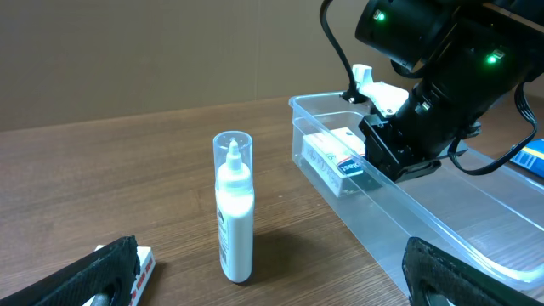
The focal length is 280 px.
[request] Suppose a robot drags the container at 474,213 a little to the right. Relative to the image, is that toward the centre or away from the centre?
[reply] away from the centre
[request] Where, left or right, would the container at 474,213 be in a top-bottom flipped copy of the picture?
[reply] right
